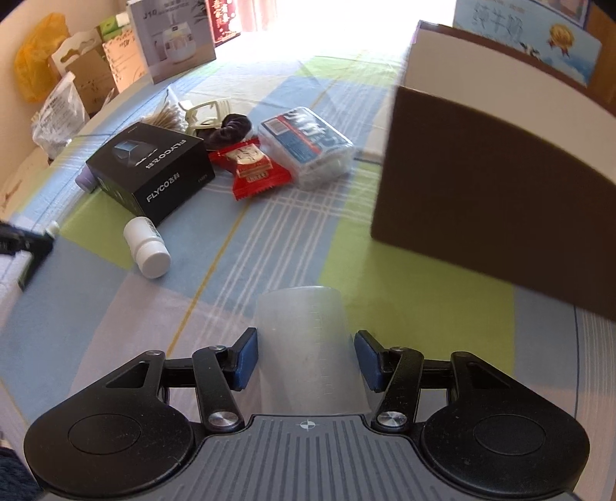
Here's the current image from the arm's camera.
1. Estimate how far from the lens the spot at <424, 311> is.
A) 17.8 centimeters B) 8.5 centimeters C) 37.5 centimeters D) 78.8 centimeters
A
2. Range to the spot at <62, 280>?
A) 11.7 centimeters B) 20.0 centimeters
B
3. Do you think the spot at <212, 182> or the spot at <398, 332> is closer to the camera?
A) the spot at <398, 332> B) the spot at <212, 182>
A
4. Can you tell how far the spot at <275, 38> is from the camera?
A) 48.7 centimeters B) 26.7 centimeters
A
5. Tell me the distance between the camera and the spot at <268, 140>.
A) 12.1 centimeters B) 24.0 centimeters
B
